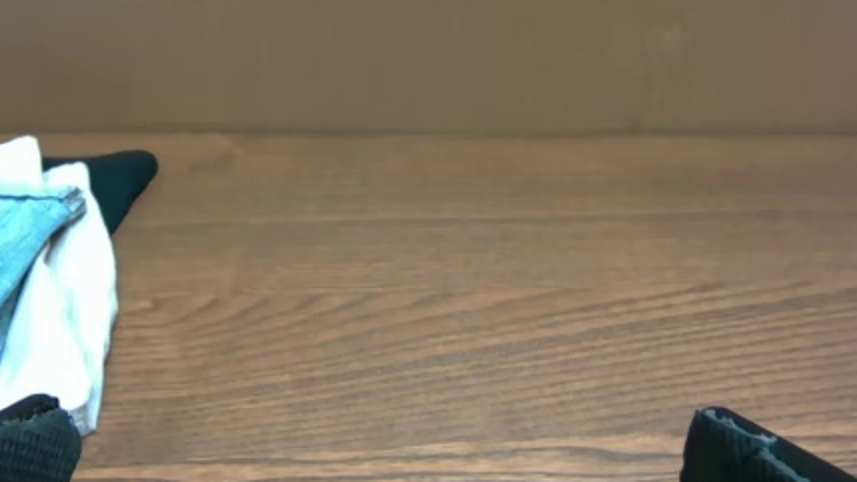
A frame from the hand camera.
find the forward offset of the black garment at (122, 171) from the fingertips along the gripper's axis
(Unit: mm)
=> 384
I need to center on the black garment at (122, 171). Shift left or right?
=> left
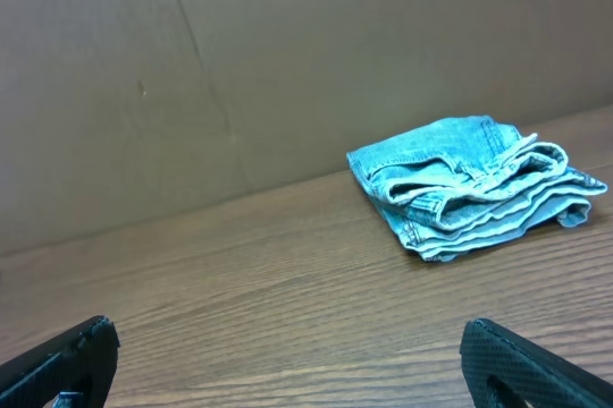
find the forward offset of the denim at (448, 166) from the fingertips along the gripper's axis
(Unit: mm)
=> 352
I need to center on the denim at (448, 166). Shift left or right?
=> right
